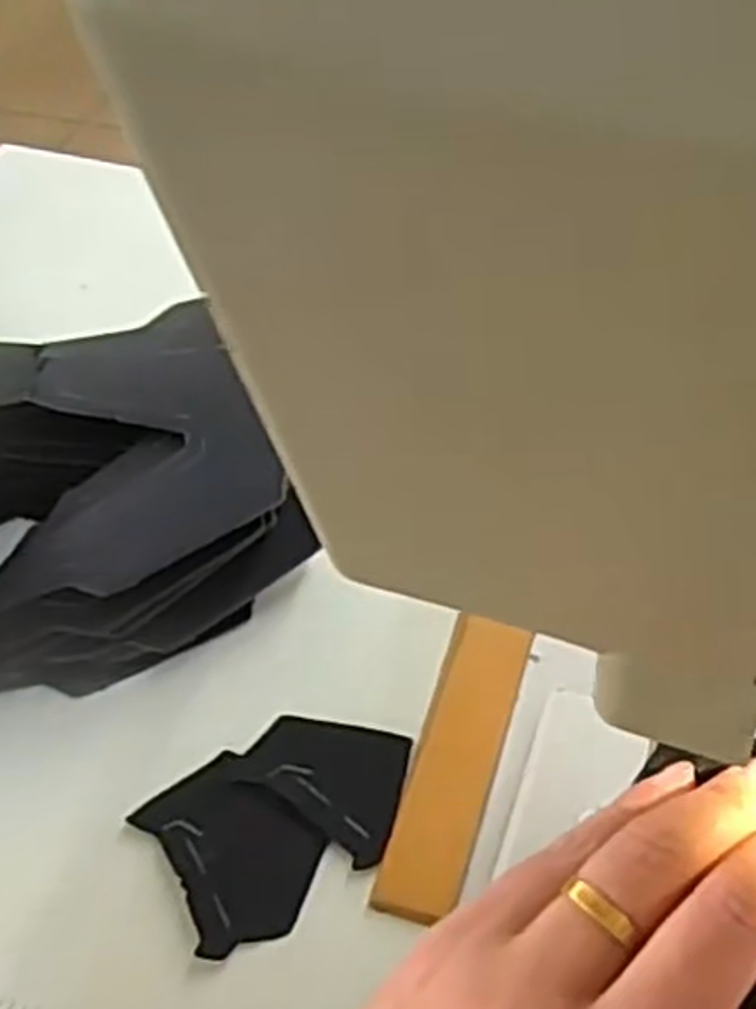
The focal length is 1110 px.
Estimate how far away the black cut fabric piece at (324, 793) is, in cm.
45.1
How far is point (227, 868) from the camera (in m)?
0.43
